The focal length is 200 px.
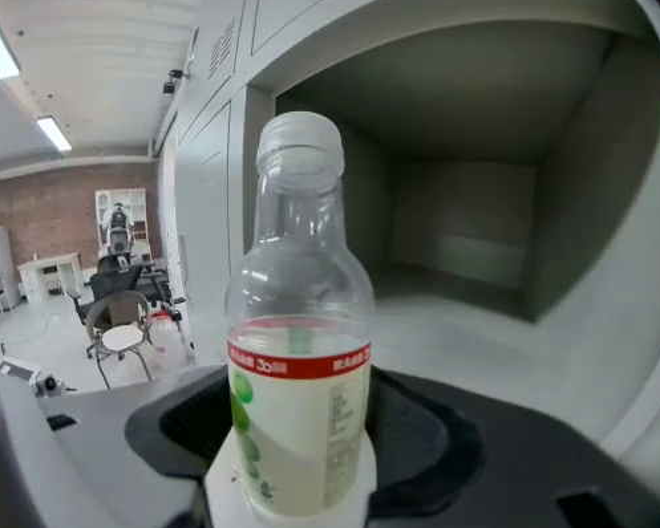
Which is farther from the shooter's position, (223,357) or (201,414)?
(223,357)

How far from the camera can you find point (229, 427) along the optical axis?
0.07 m

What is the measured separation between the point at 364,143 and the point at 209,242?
0.30 meters

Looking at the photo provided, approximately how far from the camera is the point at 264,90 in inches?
5.35

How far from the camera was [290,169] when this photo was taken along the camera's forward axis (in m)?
0.07

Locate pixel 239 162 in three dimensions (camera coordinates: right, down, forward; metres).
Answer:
(-0.073, -0.087, 0.147)

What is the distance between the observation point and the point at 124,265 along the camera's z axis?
1.13 metres

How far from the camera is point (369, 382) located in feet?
0.26

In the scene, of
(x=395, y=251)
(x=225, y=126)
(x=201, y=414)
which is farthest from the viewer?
(x=395, y=251)

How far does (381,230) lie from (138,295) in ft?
6.54

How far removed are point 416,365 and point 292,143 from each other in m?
0.16

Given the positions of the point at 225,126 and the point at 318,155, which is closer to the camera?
the point at 318,155

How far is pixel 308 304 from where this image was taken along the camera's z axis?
62 millimetres

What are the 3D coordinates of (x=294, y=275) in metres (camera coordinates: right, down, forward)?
(-0.011, 0.004, 0.063)

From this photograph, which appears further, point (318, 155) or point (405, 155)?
point (405, 155)

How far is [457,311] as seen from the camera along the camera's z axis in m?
0.23

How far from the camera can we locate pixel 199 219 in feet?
0.75

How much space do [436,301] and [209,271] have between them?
304 mm

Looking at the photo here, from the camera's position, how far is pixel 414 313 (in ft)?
0.73

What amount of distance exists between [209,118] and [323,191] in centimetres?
22.4

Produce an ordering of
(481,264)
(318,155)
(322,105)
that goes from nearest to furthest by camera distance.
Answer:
(318,155) → (322,105) → (481,264)

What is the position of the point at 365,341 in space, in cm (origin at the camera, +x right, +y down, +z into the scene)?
(1.3, 2.7, 6.9)

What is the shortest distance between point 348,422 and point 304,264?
5.8 centimetres
